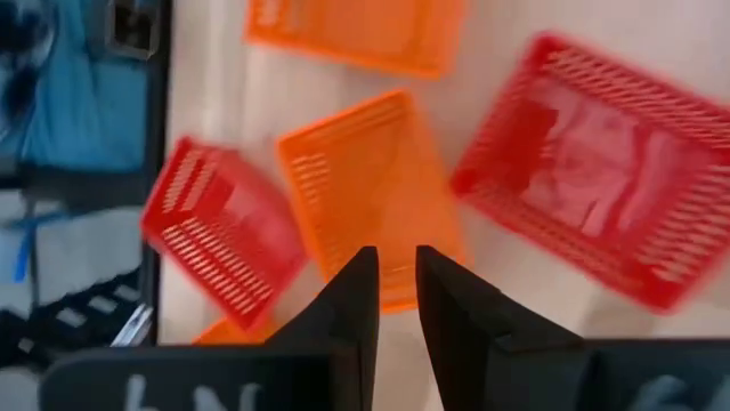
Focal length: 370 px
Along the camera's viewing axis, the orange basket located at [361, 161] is 302 mm out.
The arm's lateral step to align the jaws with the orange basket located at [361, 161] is 14 mm to the left.
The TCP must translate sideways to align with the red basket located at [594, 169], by 152 mm to the right.
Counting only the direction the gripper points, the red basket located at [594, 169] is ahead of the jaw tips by 154 mm.
